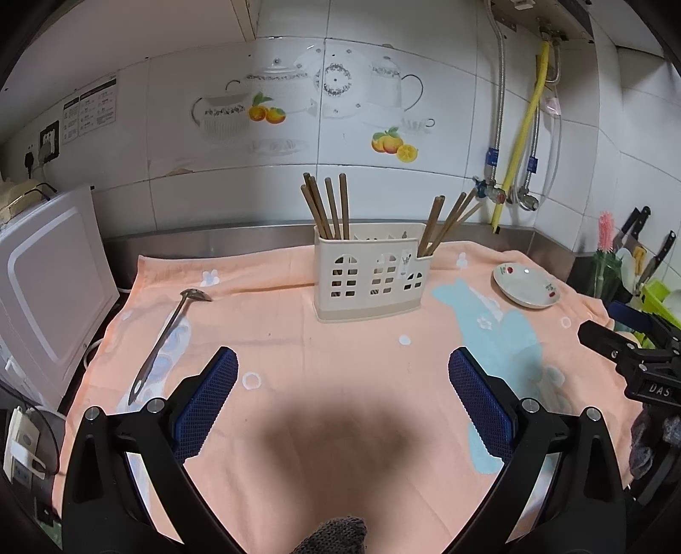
Query: Checking: how far is the spot at pixel <145, 295> from my camera right now?
a: 196.8 cm
b: 41.2 cm
c: 18.9 cm
d: 90.1 cm
Result: b
Query: Please report how much more distance separates the camera from the spot at pixel <315, 171> than from the spot at pixel <514, 369>.
a: 12.0 cm
b: 5.7 cm
Result: a
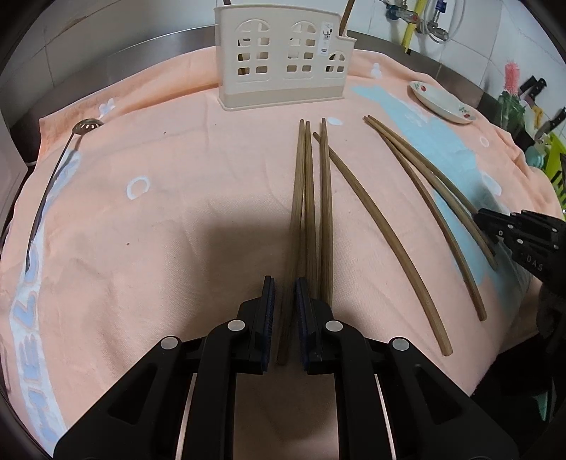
Query: Checking: how far is the spot at pixel <209, 191> from my camera right now?
a: 16.3 cm
b: 7.5 cm
Result: a
Query: Please report how much more distance separates the camera from the spot at pixel <125, 251> than from the spot at pixel <130, 362>.
a: 2.3 cm
b: 1.4 cm
c: 0.8 cm
d: 4.0 cm
Result: d
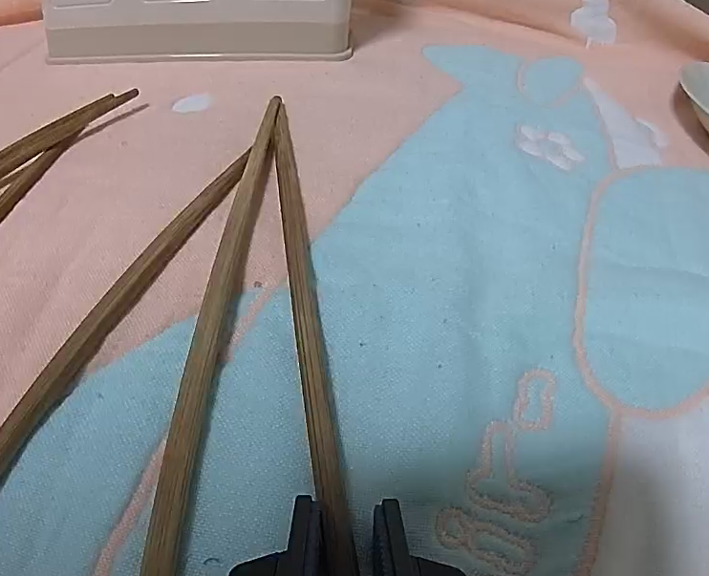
Query: Checking: how far is the spot at pixel <207, 275> from my camera right now?
a: 18.1 cm
b: 7.4 cm
c: 11.5 cm
Result: a
Query: Please report how much more distance separates the camera from the spot at pixel <35, 18> than from the spot at pixel <384, 105>.
a: 5.8 cm
b: 10.7 cm
Result: b
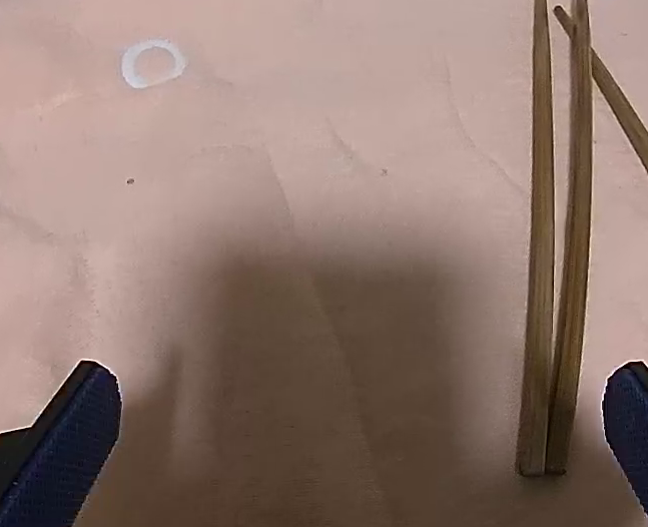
Query: Checking: how far is the spot at pixel <469, 517> from my camera right now?
a: 14.6 cm
b: 8.1 cm
Result: a
